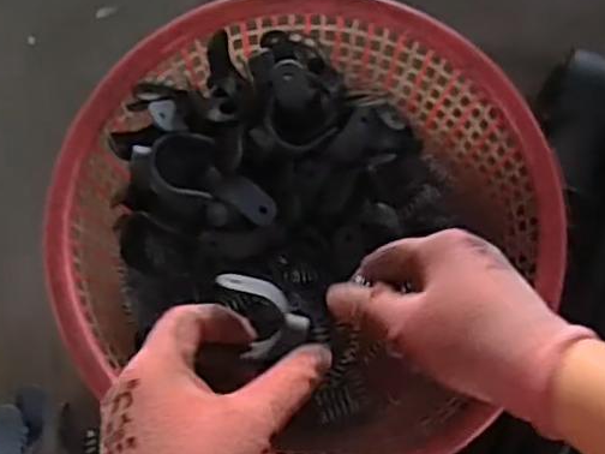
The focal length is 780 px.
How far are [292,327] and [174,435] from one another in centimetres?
9.2

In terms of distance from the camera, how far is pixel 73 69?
59.2cm

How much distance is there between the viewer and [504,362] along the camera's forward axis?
35.1 cm

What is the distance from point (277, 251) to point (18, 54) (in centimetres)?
26.0

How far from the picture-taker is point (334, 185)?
1.674 ft

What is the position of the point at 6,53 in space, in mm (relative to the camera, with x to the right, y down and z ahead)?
(-222, -130, 597)

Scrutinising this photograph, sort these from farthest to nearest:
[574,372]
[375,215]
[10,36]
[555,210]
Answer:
[10,36] > [375,215] > [555,210] > [574,372]

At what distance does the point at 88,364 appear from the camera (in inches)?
17.19

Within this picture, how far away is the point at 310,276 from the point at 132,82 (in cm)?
16.6

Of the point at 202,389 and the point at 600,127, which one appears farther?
the point at 600,127

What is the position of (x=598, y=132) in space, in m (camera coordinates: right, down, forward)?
(0.197, -0.063, 0.520)

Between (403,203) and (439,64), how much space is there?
10.0cm

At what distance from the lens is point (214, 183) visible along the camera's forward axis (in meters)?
0.491

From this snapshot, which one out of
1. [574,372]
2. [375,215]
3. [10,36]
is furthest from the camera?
[10,36]

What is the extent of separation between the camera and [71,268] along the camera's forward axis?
0.457m

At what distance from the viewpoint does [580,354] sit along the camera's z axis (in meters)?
0.335

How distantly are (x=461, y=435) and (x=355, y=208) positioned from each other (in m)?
0.161

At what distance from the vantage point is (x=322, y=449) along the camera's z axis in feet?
1.539

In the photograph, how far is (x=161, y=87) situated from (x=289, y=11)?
95mm

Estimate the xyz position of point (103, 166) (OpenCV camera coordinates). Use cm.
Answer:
(-12.6, -3.8, 50.1)

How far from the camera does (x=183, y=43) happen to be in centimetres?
50.0

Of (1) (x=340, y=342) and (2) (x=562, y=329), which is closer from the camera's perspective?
(2) (x=562, y=329)
